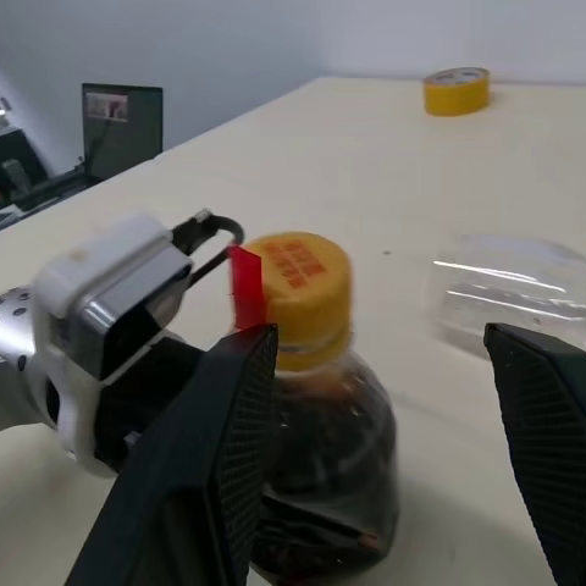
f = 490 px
- Before I do anything, I need to know how wide the tape roll is.
- 8.4 cm
- how long the yellow cap near (307, 269) is?
- 3.4 cm
- Is the yellow cap near (307, 269) small enough across to fit a 1 cm opening? Write 1 for yes and 0 for no.
- 0
